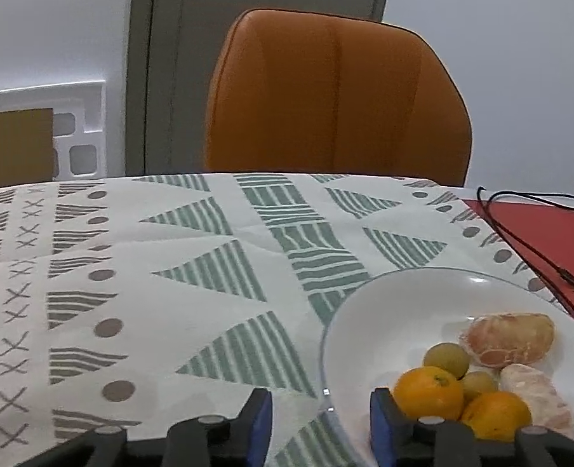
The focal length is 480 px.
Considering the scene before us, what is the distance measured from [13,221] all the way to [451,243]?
40.0 cm

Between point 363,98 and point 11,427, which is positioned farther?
point 363,98

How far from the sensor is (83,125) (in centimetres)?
151.9

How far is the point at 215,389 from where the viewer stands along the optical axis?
0.25 meters

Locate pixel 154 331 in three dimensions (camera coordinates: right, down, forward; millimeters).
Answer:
(-82, 58, 278)

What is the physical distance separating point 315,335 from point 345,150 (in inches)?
21.76

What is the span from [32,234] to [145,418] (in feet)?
0.70

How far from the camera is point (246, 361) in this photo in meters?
0.27

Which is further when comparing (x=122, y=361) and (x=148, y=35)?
(x=148, y=35)

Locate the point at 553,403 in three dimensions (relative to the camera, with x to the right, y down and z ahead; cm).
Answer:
(16.0, 9.9, 23.7)

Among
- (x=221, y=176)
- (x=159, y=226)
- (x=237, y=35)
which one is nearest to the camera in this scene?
(x=159, y=226)

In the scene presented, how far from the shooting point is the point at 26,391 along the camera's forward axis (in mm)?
221

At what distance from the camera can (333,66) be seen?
752mm

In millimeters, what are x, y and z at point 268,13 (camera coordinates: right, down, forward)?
(-34, -351, 694)

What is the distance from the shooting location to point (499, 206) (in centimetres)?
54.6

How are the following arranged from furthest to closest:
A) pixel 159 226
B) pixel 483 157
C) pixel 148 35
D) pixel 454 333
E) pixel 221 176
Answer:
pixel 148 35 → pixel 483 157 → pixel 221 176 → pixel 159 226 → pixel 454 333

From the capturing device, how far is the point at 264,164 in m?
0.69

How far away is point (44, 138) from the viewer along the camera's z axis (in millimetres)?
1460

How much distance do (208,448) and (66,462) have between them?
0.102 feet

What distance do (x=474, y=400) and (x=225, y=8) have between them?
1.55 m

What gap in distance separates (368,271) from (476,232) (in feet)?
0.45

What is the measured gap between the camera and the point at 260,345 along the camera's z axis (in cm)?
27.8

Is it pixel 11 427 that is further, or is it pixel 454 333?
pixel 454 333
